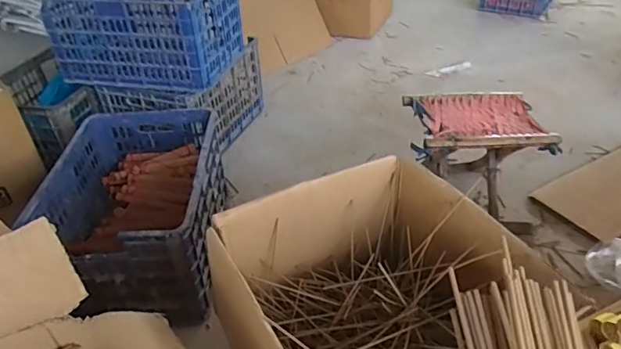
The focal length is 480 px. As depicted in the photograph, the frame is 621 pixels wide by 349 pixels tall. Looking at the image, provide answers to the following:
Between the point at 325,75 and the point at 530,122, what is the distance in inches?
38.81

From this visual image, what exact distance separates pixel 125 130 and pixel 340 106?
0.753 metres

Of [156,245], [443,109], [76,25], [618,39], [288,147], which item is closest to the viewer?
[156,245]

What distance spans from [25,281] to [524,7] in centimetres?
241.7

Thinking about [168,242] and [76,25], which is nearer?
[168,242]

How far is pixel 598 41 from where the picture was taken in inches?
82.47

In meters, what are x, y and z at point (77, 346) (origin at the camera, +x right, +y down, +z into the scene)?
(-0.305, 0.225, 0.629)

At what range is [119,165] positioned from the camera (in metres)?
1.251

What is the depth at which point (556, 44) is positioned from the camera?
209.0 cm

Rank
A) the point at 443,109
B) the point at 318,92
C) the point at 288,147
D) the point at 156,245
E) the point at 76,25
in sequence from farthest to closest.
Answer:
the point at 318,92, the point at 288,147, the point at 76,25, the point at 443,109, the point at 156,245

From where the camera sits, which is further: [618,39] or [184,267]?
[618,39]

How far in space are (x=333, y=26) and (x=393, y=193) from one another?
1522 mm

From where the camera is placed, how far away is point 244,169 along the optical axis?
148.4 cm

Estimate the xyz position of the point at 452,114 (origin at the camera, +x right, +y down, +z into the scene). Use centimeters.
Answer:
(34.9, -14.7, 118.3)

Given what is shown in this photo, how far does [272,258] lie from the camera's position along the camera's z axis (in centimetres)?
81.9

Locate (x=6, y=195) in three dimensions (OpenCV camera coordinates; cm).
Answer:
(-73.9, 5.0, 117.0)

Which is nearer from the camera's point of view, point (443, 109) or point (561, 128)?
point (443, 109)

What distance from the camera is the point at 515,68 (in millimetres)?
1922

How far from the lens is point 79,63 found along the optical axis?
1.338 metres

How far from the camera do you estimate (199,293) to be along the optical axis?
3.301 feet

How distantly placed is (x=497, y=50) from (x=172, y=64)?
143.2 centimetres

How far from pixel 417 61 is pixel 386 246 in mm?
1322

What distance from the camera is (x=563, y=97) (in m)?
1.734
